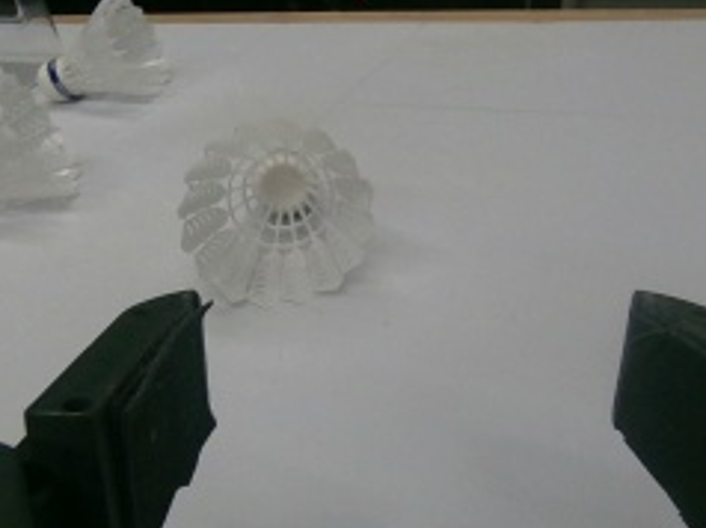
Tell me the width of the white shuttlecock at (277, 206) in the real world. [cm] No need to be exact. 6
